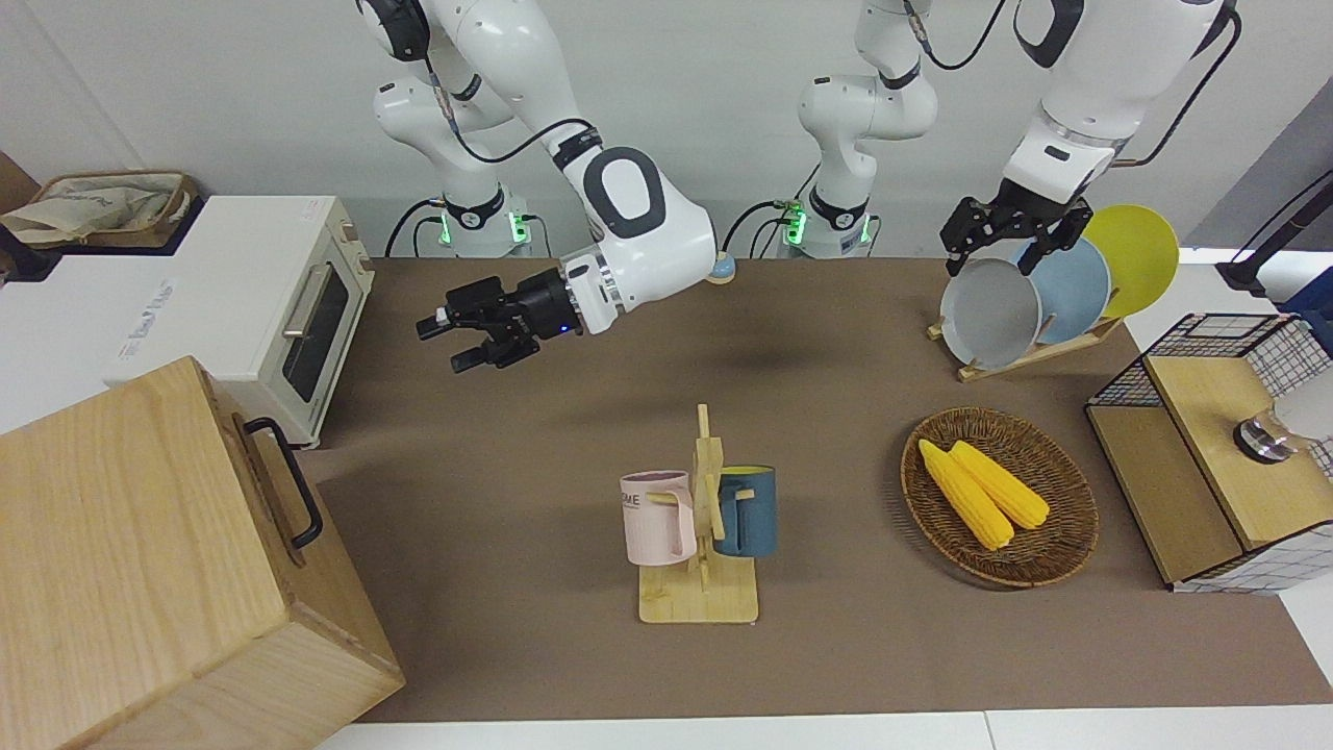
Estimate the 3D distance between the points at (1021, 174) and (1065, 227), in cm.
17.9
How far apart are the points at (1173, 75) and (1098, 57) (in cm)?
6.3
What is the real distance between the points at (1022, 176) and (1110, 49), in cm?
11.5
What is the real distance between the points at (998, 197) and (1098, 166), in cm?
10.4
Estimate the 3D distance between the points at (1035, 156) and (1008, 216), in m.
0.110
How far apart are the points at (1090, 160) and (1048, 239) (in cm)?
14.8
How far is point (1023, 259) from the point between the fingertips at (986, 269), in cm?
4.4
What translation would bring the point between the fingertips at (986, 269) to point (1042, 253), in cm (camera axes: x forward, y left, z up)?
-3.1, -5.1, 1.3
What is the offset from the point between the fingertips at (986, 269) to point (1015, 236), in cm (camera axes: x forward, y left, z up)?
-6.0, -0.3, 2.7
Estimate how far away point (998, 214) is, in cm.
69.9
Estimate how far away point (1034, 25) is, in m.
0.605
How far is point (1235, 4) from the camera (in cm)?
58.1
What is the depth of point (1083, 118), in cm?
58.0
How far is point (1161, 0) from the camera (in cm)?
49.9
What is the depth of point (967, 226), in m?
0.709
